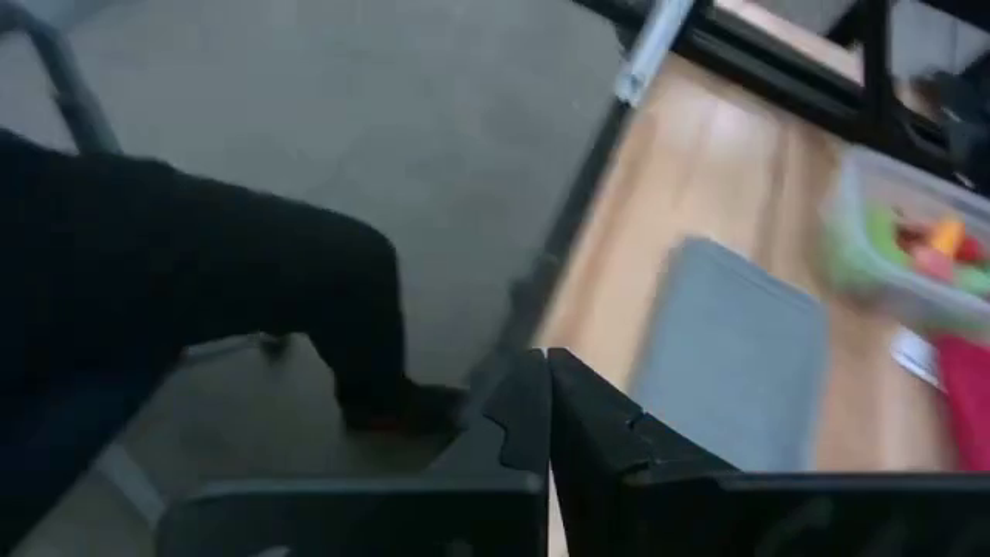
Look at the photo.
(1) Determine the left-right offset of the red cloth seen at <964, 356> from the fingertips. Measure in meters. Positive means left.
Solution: -0.329
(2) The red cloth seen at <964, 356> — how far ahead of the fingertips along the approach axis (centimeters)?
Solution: 22.4
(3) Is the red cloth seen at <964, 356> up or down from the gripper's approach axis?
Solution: down
